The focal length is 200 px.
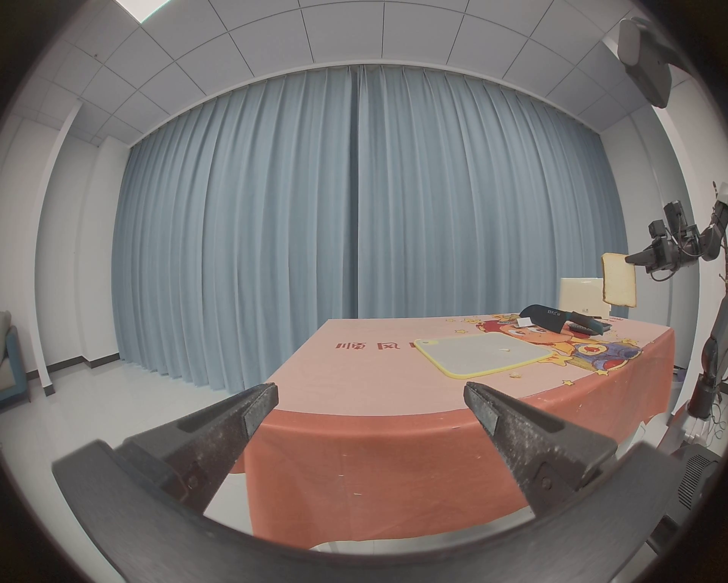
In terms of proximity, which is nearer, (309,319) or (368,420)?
(368,420)

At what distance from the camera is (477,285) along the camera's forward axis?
122.6 centimetres

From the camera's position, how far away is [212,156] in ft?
4.012

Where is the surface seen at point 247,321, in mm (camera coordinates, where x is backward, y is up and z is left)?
(-1286, -227, 842)

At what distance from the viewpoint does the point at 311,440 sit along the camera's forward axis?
0.167 meters

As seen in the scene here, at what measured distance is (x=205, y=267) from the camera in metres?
1.268

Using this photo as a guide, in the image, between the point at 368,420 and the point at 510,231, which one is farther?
the point at 510,231

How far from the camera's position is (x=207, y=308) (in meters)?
1.281

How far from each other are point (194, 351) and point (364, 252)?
1.610 metres

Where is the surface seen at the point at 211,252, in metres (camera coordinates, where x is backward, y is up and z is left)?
(-1.262, 0.289, 1.166)

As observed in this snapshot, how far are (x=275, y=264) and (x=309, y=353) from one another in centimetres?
106.6

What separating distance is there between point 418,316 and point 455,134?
55.84 inches

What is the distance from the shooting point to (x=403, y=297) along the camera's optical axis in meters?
1.274

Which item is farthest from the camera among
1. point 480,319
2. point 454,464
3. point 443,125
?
point 443,125

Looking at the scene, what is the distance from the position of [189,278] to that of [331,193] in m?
1.322

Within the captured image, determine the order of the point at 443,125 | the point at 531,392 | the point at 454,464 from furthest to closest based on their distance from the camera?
the point at 443,125 > the point at 531,392 > the point at 454,464

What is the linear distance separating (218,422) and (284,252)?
51.92 inches

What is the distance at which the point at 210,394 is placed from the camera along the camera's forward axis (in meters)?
1.225

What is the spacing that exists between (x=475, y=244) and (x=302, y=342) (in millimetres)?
1348

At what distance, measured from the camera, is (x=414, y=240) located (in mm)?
1248

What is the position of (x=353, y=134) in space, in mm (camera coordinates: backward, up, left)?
(-1208, 1132, 79)

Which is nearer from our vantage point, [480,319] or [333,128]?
[480,319]

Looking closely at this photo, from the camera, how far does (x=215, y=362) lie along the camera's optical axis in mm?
1293
